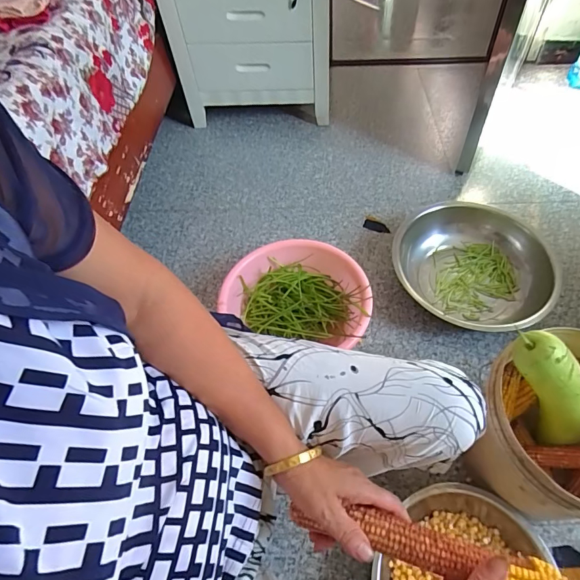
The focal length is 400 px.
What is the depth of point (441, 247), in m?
0.906
